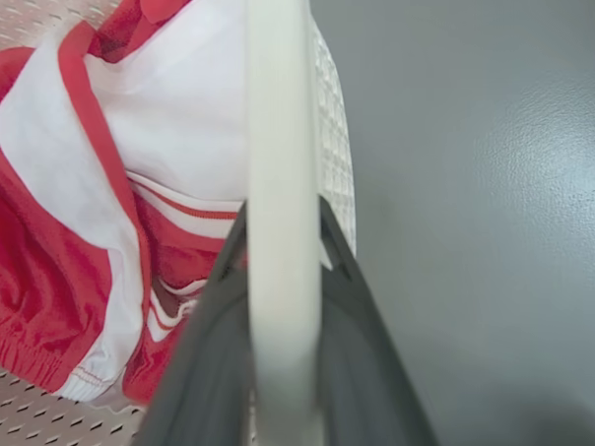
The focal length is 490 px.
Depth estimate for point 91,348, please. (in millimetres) About 179 mm.
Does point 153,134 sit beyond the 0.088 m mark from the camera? Yes
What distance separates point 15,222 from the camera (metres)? Roughly 0.180 m.
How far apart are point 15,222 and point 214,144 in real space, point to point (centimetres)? Estimated: 8.6 cm.
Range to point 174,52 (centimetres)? Around 16.4 cm.
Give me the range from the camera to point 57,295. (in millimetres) I'd say 180 mm.
